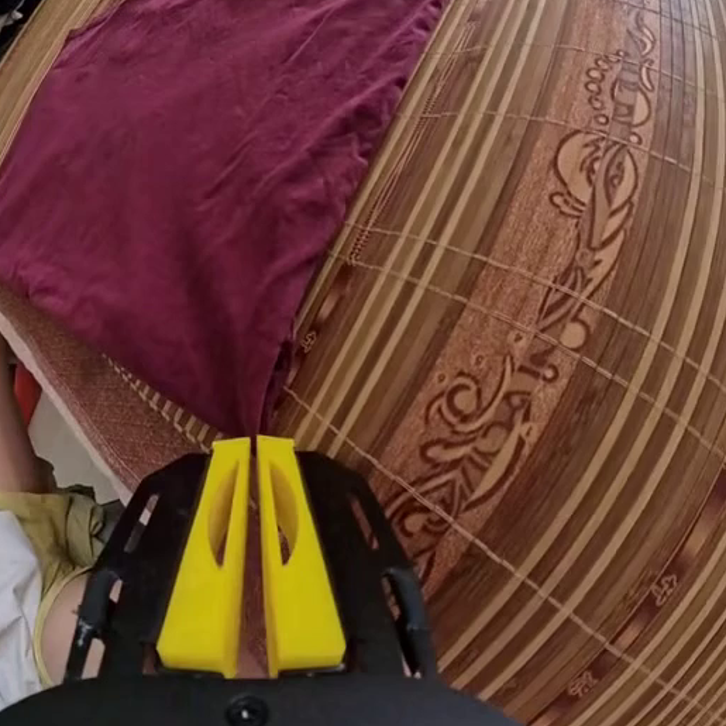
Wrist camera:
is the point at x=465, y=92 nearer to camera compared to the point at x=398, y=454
No
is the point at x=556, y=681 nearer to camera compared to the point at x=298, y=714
No
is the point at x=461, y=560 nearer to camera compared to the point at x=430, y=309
Yes
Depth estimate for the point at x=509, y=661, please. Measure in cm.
14.1 centimetres
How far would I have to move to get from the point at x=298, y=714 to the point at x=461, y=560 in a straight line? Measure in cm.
13.8 centimetres
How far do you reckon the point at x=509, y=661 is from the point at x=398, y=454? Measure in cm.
10.8 centimetres
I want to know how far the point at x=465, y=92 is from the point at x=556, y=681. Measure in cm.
30.7 centimetres
